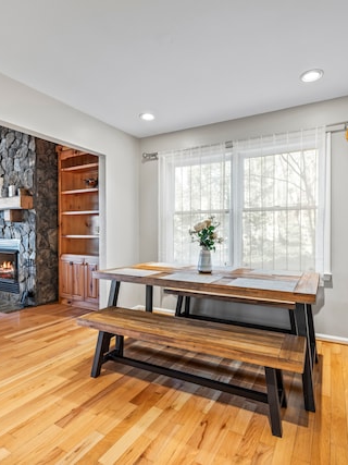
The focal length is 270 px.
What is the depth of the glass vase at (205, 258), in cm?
236.1
